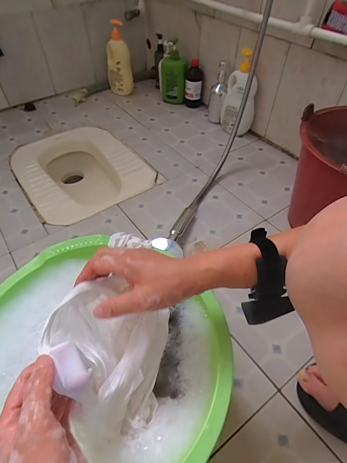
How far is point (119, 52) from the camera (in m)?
1.14
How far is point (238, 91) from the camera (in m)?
0.95
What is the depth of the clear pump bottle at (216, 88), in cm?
105.9
